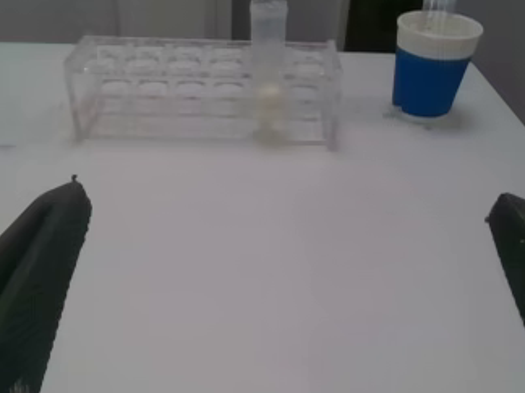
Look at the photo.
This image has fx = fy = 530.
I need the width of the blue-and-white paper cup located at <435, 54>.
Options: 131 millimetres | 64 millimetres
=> 64 millimetres
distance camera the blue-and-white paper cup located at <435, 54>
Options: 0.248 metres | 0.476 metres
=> 0.476 metres
